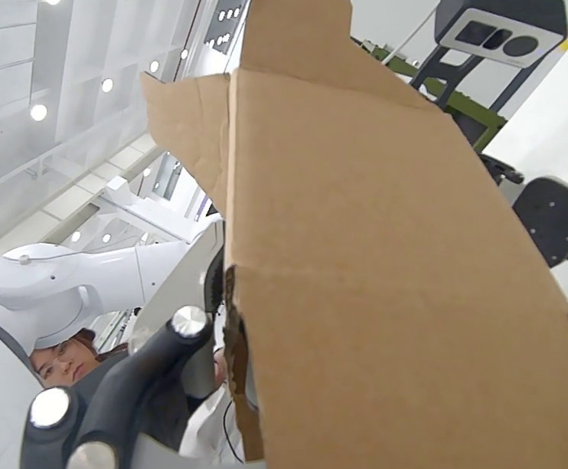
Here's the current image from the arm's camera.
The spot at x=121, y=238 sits 550 cm from the camera.
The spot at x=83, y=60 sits 453 cm from the camera.
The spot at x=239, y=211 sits 8 cm from the camera.
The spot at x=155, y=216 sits 546 cm from the camera.
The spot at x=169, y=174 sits 582 cm from the camera.
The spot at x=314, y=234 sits 8 cm from the camera.
